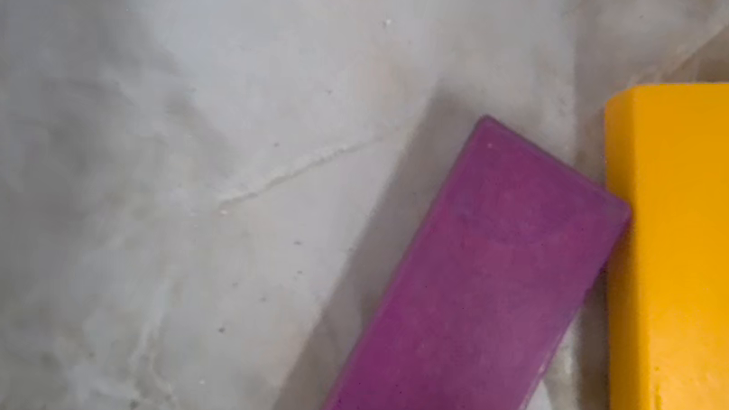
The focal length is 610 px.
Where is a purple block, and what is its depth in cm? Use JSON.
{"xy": [518, 234], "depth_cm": 9.9}
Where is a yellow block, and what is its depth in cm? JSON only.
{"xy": [705, 148], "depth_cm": 10.1}
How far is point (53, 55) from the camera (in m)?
0.106
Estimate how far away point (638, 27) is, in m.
0.115
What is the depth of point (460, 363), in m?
0.098
